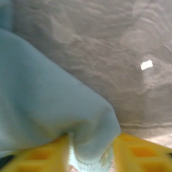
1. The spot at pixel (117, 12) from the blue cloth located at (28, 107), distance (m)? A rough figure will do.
0.06
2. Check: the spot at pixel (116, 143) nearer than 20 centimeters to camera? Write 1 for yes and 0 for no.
1
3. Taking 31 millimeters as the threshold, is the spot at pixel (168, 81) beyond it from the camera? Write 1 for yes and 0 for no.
1
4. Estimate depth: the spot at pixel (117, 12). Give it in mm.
57
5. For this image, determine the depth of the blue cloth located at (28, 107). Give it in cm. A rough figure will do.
7
